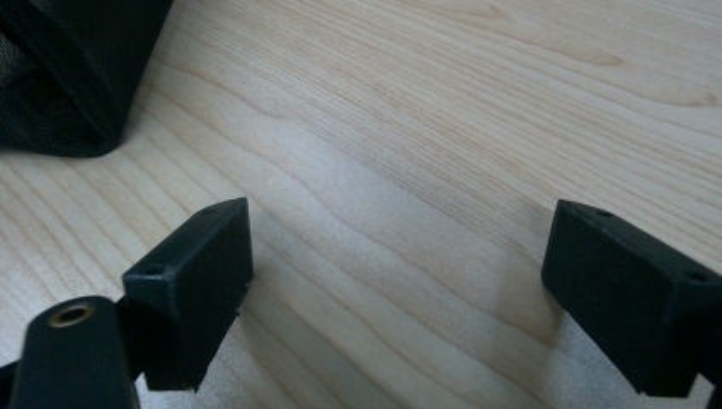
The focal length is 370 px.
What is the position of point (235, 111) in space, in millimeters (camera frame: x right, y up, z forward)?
(-43, 32, 129)

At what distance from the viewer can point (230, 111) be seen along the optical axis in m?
0.13

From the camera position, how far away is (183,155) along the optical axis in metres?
0.12

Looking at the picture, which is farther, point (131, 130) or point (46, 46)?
point (131, 130)

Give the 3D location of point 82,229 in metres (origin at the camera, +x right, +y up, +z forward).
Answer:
(-0.082, -0.007, 0.108)

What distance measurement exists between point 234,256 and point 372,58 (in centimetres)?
9.6

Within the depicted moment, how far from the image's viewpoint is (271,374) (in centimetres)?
9.0

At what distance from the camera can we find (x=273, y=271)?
102 mm

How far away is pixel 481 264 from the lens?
103mm

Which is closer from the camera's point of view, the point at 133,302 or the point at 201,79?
the point at 133,302

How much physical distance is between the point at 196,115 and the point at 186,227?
0.225 feet

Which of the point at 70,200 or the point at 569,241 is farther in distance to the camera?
the point at 70,200

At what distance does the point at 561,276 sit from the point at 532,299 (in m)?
0.02

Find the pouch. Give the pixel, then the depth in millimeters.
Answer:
[67, 69], 94 millimeters

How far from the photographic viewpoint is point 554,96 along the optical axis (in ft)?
0.43

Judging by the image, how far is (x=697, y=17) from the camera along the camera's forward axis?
15.1 cm

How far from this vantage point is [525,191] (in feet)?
0.37

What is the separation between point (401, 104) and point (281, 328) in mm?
83
